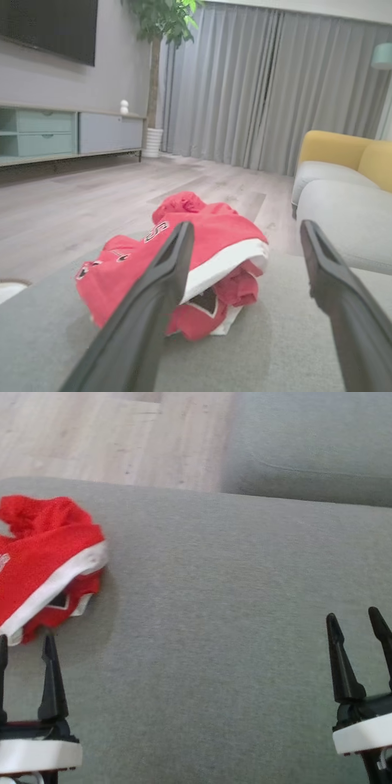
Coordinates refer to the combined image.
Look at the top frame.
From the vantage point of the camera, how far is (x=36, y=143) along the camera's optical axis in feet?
6.202

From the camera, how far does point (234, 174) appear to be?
3.133m

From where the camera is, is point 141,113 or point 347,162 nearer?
point 347,162

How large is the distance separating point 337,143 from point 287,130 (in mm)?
1026

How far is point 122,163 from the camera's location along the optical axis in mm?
2883

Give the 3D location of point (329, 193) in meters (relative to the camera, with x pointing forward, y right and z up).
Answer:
(1.134, 0.607, 0.015)

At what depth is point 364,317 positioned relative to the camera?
0.193 feet

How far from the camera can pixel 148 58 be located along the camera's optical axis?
3407 mm

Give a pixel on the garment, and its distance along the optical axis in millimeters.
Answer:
(202,245), 250 millimeters

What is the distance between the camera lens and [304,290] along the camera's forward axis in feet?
1.134

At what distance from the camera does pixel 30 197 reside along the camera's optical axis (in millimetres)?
1675

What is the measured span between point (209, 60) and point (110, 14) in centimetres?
133.8

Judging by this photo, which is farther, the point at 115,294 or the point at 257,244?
the point at 257,244

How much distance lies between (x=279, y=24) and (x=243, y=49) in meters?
0.526

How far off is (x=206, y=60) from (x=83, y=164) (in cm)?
213.8

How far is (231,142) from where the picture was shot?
373.3cm

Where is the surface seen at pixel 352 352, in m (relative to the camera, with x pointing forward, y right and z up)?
(0.057, 0.037, -0.038)
